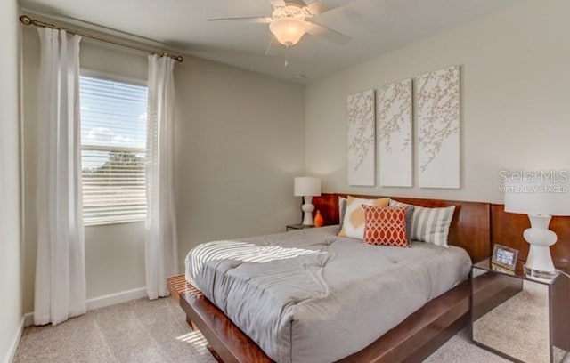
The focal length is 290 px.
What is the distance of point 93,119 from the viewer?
2.80 meters

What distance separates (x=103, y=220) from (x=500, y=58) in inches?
154

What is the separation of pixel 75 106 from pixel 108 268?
5.13 ft

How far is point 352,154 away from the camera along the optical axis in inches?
146

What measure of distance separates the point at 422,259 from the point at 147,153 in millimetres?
2695

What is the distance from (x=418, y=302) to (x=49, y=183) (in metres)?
3.00

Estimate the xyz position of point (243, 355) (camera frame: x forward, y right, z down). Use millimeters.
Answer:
(1420, -203, 853)

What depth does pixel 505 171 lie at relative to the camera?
2.47 m

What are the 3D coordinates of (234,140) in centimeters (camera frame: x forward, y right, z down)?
(371, -64, -53)

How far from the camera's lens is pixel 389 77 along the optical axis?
3299mm

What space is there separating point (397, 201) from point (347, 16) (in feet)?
6.18

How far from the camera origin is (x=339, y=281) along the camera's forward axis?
160 cm

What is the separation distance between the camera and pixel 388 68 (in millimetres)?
3305

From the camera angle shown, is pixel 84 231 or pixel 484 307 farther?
pixel 84 231

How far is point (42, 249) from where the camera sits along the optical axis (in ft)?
8.00

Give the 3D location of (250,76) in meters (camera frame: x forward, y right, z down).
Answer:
(3.86, -0.46, -1.39)

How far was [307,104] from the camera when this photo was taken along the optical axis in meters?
4.42

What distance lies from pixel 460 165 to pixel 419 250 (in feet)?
3.36

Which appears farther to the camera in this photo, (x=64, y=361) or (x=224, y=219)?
(x=224, y=219)

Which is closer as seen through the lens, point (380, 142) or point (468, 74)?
point (468, 74)

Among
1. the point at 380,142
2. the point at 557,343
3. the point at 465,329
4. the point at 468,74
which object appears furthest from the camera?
the point at 380,142

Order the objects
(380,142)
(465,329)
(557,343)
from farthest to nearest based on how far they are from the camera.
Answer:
1. (380,142)
2. (465,329)
3. (557,343)

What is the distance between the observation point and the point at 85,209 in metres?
2.76
